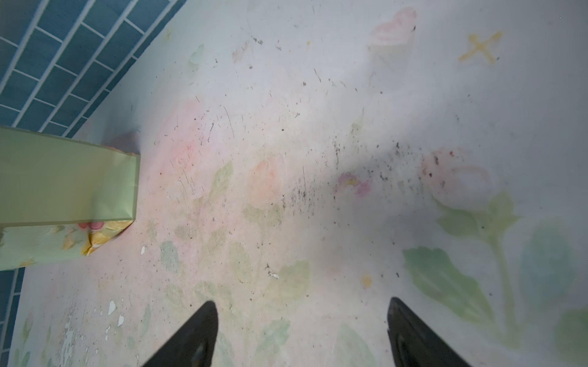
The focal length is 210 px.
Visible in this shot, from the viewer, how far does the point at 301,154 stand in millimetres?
198

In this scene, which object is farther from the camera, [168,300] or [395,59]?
[168,300]

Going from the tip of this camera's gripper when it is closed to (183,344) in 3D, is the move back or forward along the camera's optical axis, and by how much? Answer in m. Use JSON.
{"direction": "back", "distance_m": 0.026}

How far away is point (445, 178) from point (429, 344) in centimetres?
10.9

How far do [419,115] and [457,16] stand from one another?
0.077 m

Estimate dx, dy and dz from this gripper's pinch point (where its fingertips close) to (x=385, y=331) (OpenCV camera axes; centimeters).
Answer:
(6.0, 3.8, 4.7)

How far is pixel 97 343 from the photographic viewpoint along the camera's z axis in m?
0.310

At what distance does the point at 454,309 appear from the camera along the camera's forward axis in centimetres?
12.7

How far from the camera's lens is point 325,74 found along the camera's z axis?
0.669 feet

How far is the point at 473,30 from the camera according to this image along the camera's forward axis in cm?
15.0

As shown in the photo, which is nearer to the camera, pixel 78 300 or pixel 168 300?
pixel 168 300

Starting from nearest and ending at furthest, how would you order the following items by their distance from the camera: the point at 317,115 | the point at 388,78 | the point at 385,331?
1. the point at 385,331
2. the point at 388,78
3. the point at 317,115

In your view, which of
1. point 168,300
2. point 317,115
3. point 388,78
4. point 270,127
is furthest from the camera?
point 168,300

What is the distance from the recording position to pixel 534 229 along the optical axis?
11.6 centimetres

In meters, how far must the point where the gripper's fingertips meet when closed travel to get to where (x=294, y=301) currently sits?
0.089

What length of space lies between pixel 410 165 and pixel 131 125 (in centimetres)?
48.6

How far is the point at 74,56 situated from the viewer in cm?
43.8

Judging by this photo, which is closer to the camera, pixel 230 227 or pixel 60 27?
pixel 230 227

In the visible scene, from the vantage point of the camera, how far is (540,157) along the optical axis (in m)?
0.121

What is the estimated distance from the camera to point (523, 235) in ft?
0.386

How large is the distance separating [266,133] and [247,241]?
0.109 metres

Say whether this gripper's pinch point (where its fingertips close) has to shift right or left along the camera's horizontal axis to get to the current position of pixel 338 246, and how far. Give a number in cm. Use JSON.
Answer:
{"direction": "right", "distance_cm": 3.3}

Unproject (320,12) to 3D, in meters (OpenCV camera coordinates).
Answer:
(0.023, -0.180, 0.222)

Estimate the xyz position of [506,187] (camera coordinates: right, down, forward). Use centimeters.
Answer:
(12.6, -0.3, 12.5)

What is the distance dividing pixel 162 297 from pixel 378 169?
288 mm

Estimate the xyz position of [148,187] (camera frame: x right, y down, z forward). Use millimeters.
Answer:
(-235, -7, 323)

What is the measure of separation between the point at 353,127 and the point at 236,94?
164mm
